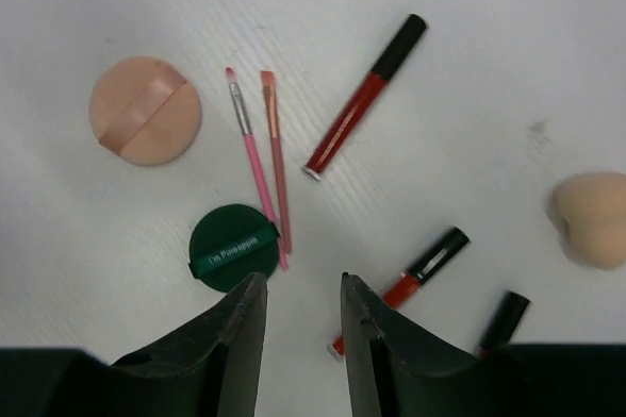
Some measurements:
If motion from the red lip gloss near (413, 276)'s position to the green disc near (236, 248)'s position continued one more equal step, would it end up to the left or right of the green disc near (236, 248)?
(A) right
(B) left
B
If the image were rotated 90 degrees counterclockwise, would the green disc near (236, 248) be below or above the red lip gloss near (413, 276)?
(A) above
(B) below
B
